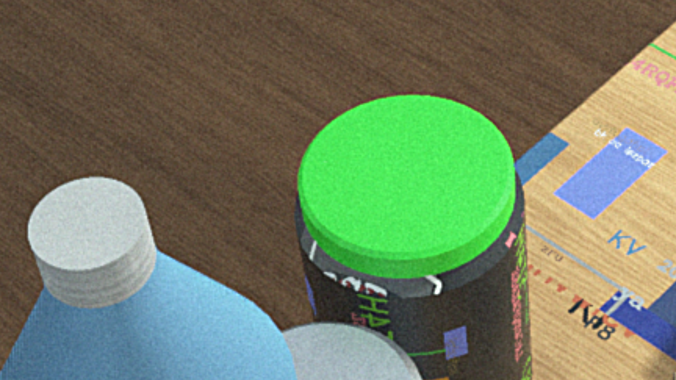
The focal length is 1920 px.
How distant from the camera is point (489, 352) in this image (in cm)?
74.2

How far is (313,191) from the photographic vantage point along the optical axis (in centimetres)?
71.2

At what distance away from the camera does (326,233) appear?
2.295 ft

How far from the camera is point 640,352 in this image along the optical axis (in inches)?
32.03

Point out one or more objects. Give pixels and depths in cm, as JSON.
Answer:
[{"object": "jar", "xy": [424, 254], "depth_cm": 68.9}]

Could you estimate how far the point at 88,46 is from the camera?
2115mm

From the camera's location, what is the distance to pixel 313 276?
0.725 m

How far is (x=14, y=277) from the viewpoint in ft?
6.270

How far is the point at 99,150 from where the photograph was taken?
201.1cm
